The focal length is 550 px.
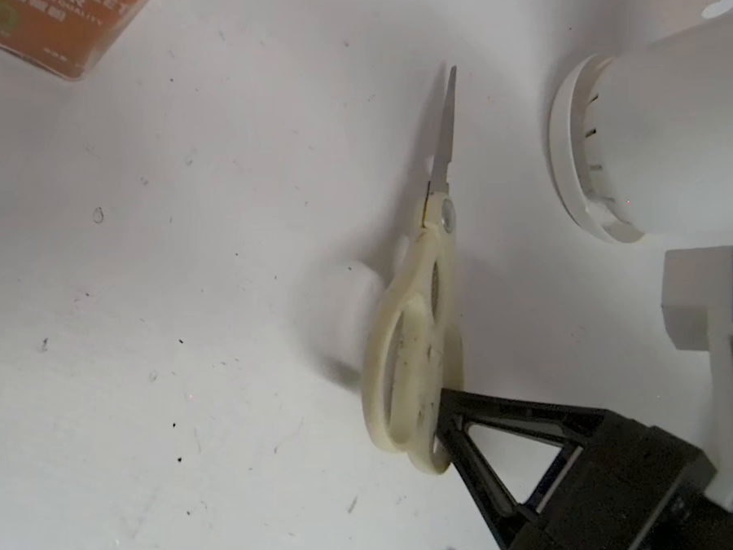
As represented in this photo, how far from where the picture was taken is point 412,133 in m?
0.311

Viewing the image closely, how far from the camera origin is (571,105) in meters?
0.394

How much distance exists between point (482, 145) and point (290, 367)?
0.184 metres

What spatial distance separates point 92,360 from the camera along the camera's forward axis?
0.177m

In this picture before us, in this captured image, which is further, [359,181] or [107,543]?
[359,181]

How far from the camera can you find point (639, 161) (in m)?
0.380

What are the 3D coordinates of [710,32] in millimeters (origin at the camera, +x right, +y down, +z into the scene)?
(172, -121, 360)

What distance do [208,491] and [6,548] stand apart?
7.7cm

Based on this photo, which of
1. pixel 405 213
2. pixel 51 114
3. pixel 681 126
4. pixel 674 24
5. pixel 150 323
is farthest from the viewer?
pixel 674 24

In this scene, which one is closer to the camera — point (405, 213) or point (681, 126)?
point (405, 213)

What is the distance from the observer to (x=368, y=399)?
0.253m

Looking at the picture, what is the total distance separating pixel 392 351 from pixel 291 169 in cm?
9.0

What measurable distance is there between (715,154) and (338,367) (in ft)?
0.773

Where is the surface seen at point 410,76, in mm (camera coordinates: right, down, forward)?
(20, -99, 314)

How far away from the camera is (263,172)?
23.8 centimetres

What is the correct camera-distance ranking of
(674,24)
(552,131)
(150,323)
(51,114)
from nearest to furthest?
1. (51,114)
2. (150,323)
3. (552,131)
4. (674,24)

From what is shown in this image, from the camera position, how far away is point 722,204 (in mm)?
373

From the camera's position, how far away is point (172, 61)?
208 millimetres

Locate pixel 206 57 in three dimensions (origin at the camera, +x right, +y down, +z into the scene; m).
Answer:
(-0.066, -0.086, 0.221)

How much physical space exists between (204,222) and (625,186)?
0.902ft

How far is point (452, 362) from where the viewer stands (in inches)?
11.41

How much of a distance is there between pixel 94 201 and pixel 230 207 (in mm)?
59
